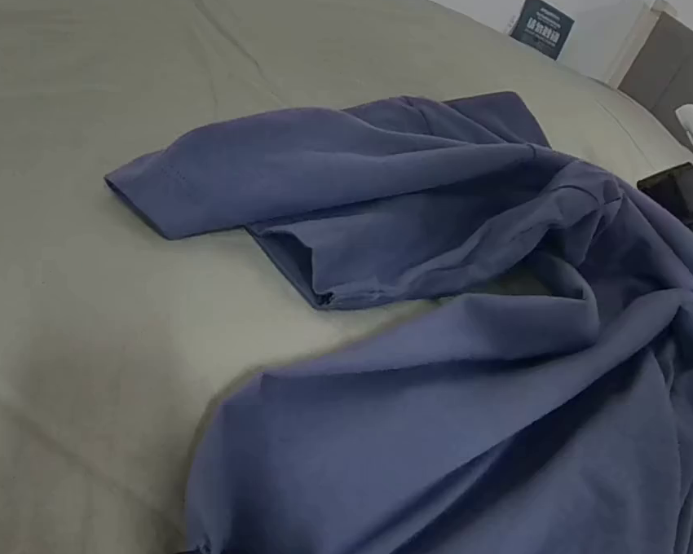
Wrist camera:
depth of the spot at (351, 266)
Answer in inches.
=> From where the picture was taken, the spot at (351, 266) is about 7.1 in away.
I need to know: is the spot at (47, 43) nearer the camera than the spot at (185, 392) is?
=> No.
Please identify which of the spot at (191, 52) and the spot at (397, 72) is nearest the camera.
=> From the camera's viewpoint, the closer of the spot at (191, 52) and the spot at (397, 72) is the spot at (191, 52).
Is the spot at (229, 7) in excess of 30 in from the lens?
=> No.
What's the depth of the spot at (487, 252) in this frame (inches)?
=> Looking through the camera, the spot at (487, 252) is about 8.4 in away.
